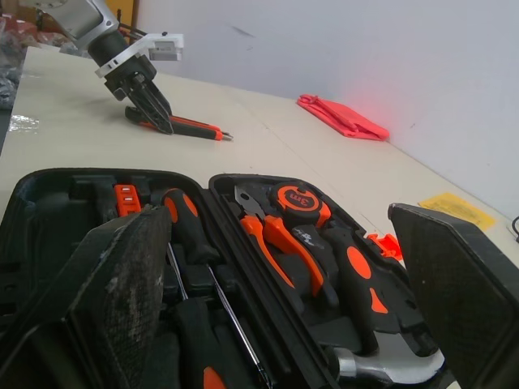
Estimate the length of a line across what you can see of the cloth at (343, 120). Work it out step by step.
Real size ~ 22.6 cm
Edges: (302, 95), (377, 140)
Size in pixels = sqrt((377 - 302)**2 + (140 - 95)**2) = 87 px
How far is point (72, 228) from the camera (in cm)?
23.9
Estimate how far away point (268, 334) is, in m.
0.197
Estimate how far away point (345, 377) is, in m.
0.190
